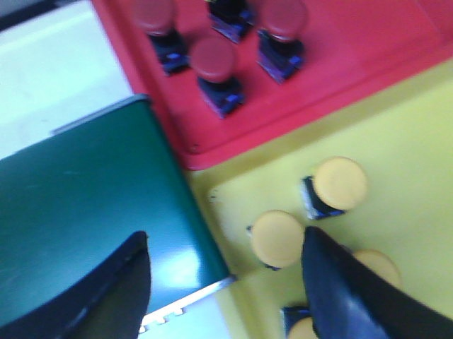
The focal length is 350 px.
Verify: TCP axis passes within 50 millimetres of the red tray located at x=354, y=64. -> no
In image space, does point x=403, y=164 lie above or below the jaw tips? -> above
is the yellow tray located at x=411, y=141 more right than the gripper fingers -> yes
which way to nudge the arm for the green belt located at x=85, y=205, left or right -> left
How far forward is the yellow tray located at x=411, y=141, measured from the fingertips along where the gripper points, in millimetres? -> 221 millimetres
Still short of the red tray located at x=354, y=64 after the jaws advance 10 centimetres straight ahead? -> yes
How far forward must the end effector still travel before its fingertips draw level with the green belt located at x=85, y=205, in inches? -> 5 inches
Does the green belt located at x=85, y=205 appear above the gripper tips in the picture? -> yes
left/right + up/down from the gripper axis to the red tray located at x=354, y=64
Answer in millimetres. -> 126 millimetres right / 38 millimetres up
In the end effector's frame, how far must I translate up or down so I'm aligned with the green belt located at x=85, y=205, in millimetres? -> 50 millimetres down
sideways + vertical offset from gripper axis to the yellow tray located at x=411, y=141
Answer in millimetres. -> 172 millimetres right / 28 millimetres down
